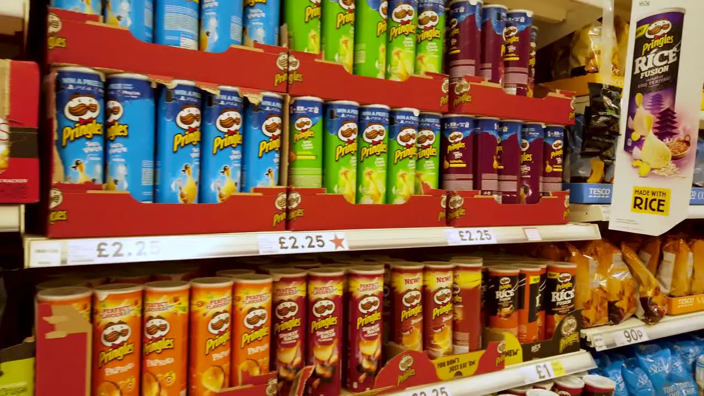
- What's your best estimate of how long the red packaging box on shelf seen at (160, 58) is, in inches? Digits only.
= 15.4
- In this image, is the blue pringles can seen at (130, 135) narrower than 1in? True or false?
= false
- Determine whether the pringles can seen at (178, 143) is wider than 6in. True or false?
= false
